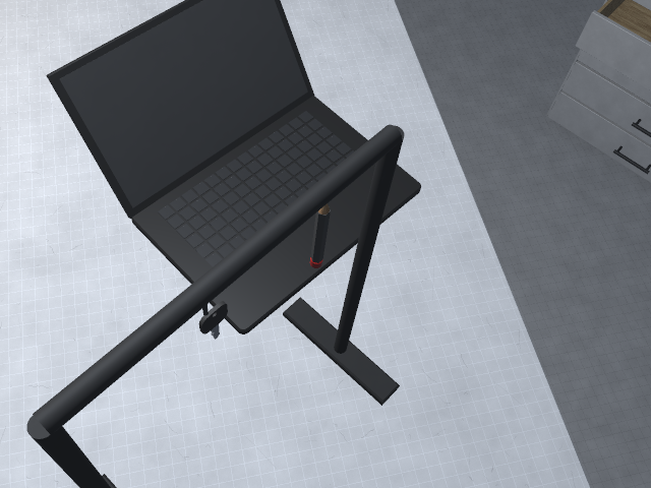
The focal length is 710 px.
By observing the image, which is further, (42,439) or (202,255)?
(202,255)

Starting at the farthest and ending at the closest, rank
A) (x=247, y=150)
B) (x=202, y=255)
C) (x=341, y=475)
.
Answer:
(x=247, y=150)
(x=202, y=255)
(x=341, y=475)

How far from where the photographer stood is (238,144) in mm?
980

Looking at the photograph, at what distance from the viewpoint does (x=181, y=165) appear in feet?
3.059

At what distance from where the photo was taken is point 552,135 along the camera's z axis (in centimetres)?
227.7

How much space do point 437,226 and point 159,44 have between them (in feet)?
1.393

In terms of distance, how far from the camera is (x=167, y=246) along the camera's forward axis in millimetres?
890

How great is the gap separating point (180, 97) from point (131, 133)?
80 millimetres

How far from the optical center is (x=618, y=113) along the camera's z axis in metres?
2.115

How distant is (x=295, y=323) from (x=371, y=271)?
0.126 m

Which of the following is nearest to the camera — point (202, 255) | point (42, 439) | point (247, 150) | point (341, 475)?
point (42, 439)

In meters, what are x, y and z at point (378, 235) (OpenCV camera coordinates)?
(0.070, -0.011, 0.938)

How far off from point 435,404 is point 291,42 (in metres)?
0.525

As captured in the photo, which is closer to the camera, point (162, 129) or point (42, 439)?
point (42, 439)

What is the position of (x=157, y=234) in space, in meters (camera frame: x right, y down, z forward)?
(-0.212, -0.012, 0.898)

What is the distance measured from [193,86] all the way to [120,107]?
102 millimetres

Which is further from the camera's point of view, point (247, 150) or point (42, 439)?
point (247, 150)

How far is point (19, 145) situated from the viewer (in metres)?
0.966

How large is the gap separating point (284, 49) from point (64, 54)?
13.30 inches

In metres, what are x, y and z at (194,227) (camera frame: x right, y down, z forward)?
(-0.166, -0.021, 0.906)

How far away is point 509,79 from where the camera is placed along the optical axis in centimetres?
239.1

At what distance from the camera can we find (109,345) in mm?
829

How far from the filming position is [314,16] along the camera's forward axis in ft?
3.750
